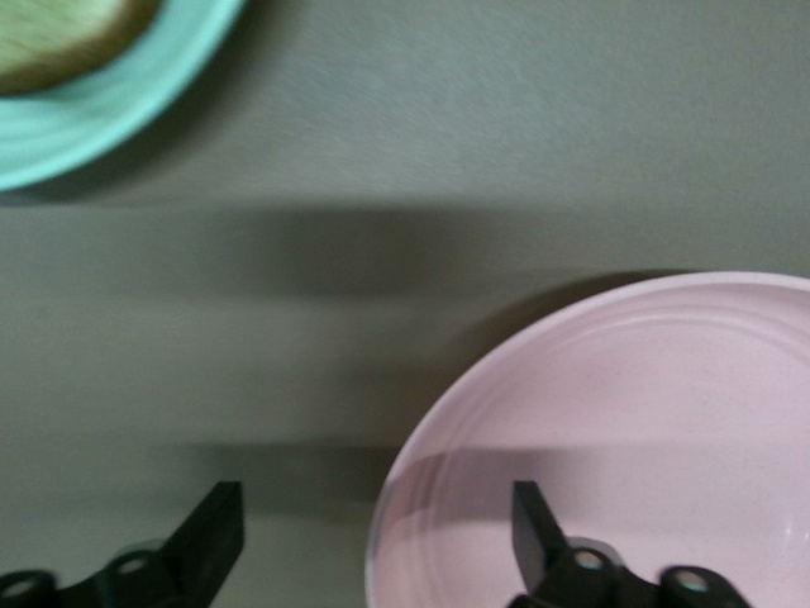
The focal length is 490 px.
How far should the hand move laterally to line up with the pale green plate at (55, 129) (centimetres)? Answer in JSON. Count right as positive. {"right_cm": -8.6}
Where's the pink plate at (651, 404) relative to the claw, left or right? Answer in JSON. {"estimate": "right"}
